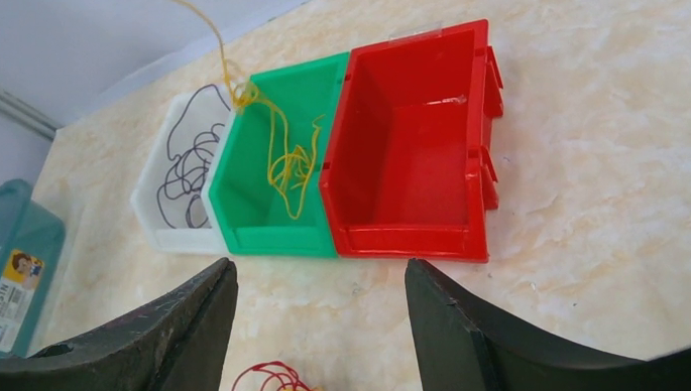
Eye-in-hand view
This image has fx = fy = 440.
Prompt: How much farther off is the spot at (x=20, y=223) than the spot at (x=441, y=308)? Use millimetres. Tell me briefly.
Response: Looks like 467 millimeters.

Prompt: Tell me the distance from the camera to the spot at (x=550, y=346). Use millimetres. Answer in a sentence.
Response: The spot at (x=550, y=346) sits about 75 millimeters away.

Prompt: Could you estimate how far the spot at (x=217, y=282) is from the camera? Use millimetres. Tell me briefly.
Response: Approximately 122 millimeters.

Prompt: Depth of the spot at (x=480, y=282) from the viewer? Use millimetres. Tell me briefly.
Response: About 326 millimeters.

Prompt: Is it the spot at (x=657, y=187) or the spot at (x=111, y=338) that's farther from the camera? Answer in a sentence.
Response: The spot at (x=657, y=187) is deeper.

